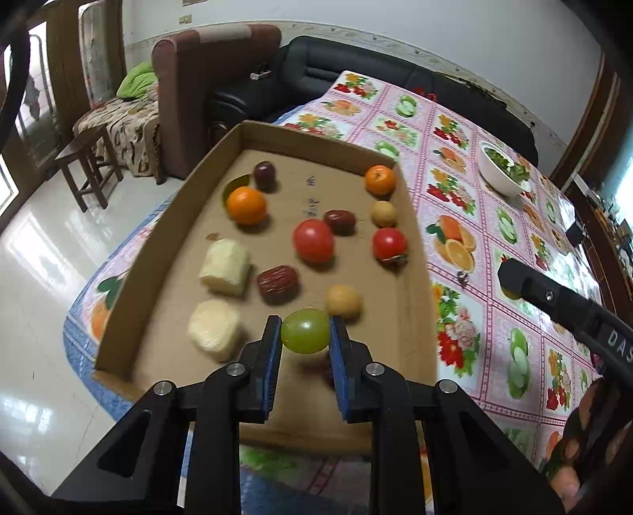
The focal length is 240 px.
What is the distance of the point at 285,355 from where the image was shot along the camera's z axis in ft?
0.51

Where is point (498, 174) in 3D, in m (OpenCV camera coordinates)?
(0.363, -0.160, 0.328)

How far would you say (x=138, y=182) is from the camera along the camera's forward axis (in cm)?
134.5

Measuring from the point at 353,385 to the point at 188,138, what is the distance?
1452 mm

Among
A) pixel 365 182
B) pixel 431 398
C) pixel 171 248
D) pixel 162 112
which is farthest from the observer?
pixel 162 112

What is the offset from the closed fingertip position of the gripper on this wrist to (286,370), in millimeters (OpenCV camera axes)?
(-12, 38, 19)

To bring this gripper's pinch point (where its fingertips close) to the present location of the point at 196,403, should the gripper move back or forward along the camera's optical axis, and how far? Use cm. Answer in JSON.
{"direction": "back", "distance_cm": 6.5}

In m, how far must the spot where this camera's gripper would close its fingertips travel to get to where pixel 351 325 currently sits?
0.06

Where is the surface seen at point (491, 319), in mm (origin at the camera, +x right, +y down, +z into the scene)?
(205, 65, 204)

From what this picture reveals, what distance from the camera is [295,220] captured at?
0.740ft

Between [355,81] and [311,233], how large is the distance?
1.658ft

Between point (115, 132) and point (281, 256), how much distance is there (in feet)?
5.95

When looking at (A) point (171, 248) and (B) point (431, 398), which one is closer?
(B) point (431, 398)

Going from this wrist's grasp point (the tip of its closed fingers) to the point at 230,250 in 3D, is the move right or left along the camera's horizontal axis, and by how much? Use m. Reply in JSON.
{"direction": "left", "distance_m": 0.051}

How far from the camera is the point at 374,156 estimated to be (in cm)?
27.2

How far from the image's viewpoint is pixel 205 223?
8.15 inches

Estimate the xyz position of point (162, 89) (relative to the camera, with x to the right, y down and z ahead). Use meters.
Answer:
(-0.720, -0.862, 0.852)

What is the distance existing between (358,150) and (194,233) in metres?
0.21

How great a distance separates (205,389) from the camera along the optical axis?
66 mm

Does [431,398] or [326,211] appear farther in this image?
[326,211]

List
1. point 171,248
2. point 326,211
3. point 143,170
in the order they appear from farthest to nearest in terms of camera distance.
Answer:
point 143,170
point 326,211
point 171,248

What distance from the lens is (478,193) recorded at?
0.34 metres

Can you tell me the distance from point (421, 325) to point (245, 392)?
137 millimetres

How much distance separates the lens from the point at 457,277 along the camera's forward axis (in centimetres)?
22.9

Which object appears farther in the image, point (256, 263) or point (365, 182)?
point (365, 182)

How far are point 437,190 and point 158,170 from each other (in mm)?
1540

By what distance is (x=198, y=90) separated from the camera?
0.96m
